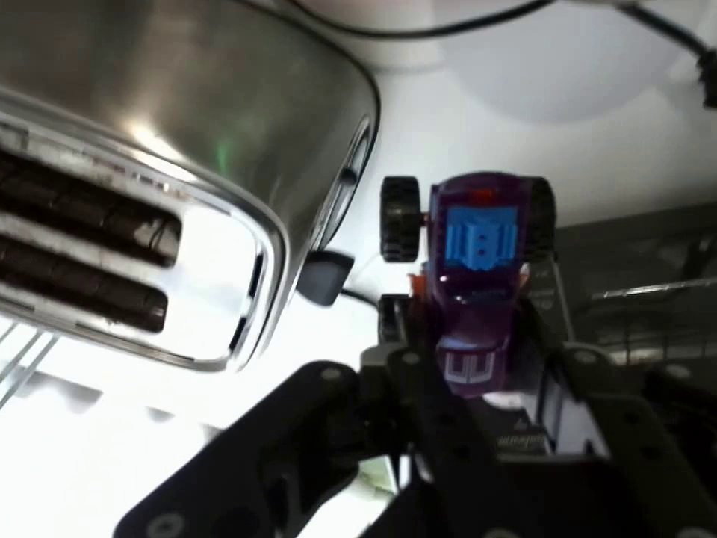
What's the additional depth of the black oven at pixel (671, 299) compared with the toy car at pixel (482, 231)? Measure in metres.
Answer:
~0.232 m
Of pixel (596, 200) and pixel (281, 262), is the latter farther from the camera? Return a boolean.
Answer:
false
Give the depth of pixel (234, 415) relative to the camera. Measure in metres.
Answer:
~0.639 m
